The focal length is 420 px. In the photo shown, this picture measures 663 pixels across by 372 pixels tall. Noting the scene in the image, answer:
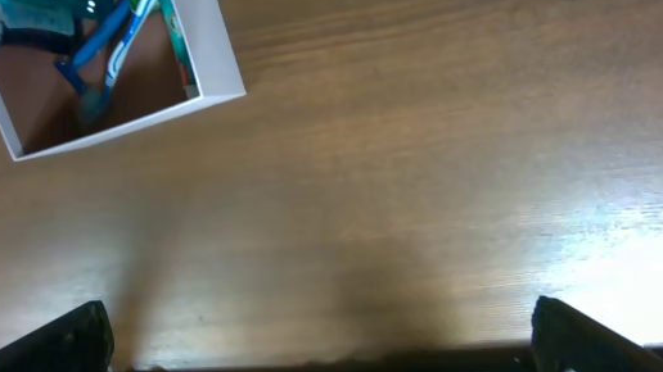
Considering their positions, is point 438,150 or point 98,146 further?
point 98,146

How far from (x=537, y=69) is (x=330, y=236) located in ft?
0.766

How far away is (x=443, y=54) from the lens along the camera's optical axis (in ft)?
1.170

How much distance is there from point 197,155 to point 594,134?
0.359m

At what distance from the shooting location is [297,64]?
1.244 ft

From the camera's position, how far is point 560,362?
83 millimetres

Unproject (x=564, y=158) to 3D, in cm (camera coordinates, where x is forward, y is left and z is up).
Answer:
(36.0, -19.7, 2.4)

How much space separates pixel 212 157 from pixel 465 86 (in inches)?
9.72

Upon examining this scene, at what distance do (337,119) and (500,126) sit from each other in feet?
0.464

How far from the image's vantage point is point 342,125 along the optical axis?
0.385 m

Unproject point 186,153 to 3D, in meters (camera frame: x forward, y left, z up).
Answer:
(0.417, 0.148, 0.034)

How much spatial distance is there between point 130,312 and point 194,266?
108 millimetres

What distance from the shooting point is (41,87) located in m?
0.389

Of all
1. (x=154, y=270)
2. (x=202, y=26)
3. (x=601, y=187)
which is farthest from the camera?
(x=154, y=270)

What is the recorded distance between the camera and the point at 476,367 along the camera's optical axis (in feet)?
1.355

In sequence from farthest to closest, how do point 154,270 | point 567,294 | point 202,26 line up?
point 154,270, point 567,294, point 202,26

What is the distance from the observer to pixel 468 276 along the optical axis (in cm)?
39.7

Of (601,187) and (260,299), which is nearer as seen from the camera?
(601,187)

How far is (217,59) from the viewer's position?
34.6 cm

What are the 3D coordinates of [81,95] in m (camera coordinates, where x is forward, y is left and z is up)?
(0.417, 0.261, 0.094)

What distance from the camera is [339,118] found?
15.10 inches

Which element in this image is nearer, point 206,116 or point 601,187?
point 601,187
